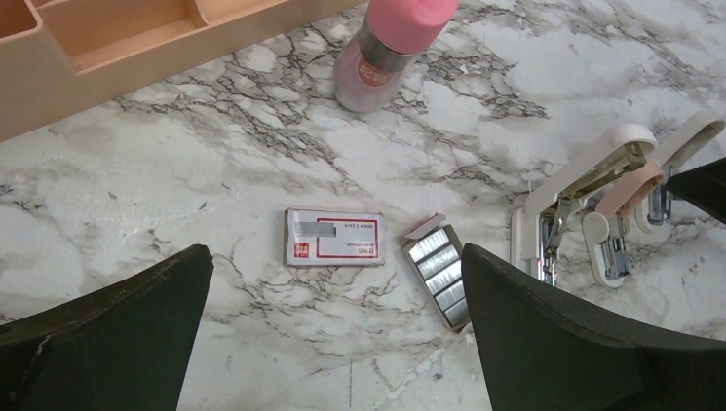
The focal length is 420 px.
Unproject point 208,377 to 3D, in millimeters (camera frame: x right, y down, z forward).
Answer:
(-98, 109, 264)

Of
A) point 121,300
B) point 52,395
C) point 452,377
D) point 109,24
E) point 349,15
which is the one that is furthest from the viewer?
point 349,15

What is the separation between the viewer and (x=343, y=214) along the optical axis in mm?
293

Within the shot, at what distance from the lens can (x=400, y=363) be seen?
303 millimetres

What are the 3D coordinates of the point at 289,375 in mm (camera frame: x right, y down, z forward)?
(-48, 113, 279)

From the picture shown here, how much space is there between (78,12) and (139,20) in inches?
1.52

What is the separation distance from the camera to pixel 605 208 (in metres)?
0.350

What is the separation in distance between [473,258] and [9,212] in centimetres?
27.1

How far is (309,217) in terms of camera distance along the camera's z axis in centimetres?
28.5

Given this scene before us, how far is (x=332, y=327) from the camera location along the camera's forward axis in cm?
29.3

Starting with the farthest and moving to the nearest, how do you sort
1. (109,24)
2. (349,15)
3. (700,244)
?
(700,244)
(349,15)
(109,24)

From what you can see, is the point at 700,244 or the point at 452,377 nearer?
the point at 452,377

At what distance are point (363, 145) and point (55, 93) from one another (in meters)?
0.198

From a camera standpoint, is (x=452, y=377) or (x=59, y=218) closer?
(x=59, y=218)

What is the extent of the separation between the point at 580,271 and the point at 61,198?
0.394 m

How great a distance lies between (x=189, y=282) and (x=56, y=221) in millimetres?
186

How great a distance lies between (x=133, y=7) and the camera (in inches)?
9.80

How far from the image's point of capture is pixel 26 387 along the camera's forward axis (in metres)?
0.063

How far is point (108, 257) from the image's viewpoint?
25.8 centimetres

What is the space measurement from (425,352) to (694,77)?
421 mm

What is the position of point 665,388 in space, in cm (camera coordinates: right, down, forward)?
(3.9, 2.4, 5.5)

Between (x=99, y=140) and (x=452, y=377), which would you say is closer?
(x=99, y=140)

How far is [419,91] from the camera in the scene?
1.138 ft
